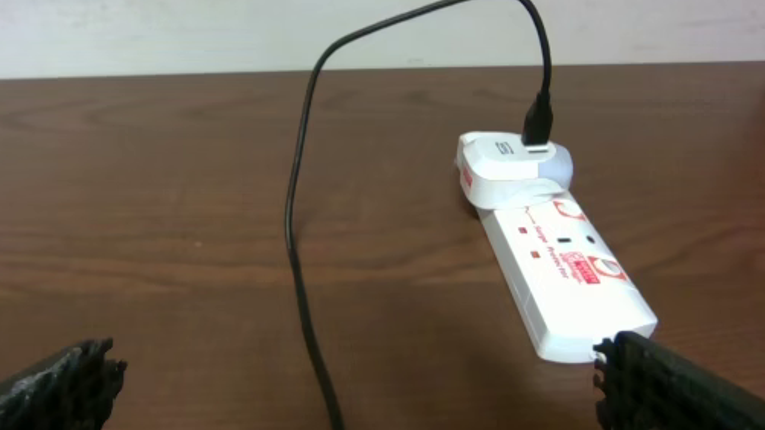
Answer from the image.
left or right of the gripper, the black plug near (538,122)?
Right.

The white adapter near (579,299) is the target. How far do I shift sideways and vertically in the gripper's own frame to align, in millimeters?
122 mm right, then 82 mm down.

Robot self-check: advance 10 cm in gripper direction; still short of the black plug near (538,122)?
Yes.

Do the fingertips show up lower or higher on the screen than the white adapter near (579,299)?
Lower.

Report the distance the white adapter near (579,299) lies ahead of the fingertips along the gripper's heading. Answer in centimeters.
About 14.4 cm.

